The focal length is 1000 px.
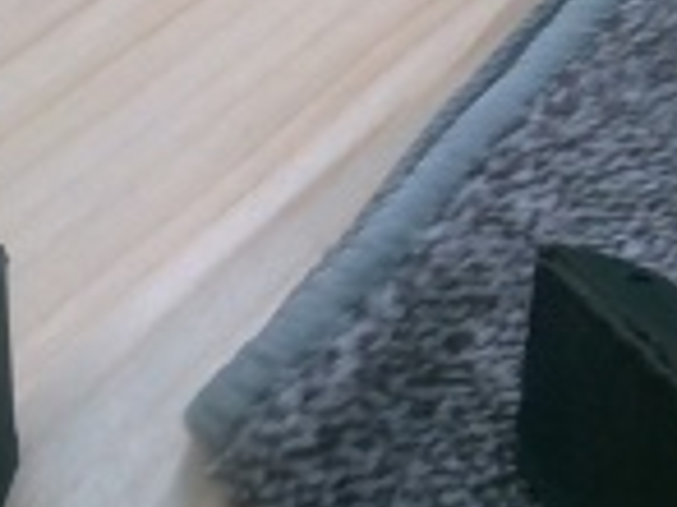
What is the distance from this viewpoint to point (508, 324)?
0.355 ft

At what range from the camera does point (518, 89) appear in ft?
0.48

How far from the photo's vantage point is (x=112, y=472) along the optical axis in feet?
0.38

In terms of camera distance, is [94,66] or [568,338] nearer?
[568,338]

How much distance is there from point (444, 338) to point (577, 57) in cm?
6.4

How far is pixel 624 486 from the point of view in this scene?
0.08 m

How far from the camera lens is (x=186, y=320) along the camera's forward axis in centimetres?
12.7

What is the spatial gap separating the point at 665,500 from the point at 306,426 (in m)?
0.04

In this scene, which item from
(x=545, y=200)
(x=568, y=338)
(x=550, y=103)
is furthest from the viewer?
(x=550, y=103)

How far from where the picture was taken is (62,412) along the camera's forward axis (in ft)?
0.38

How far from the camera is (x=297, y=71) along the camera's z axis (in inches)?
5.98

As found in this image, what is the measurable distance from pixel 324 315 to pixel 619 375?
0.04m

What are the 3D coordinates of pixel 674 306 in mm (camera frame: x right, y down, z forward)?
(28, 4, 90)

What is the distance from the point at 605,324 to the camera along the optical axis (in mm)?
87

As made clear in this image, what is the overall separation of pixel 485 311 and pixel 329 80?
57mm

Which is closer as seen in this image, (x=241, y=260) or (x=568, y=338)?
(x=568, y=338)

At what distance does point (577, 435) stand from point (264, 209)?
0.200ft

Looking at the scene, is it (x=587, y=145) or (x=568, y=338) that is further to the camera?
(x=587, y=145)

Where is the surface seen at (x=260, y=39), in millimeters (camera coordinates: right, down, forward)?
(-13, -33, 154)

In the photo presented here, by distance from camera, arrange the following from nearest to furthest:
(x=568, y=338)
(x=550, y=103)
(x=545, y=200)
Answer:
1. (x=568, y=338)
2. (x=545, y=200)
3. (x=550, y=103)

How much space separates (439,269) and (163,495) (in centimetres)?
4.1

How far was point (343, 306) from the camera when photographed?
0.394 feet

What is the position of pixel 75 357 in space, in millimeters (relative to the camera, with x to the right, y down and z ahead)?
(-33, 13, 121)
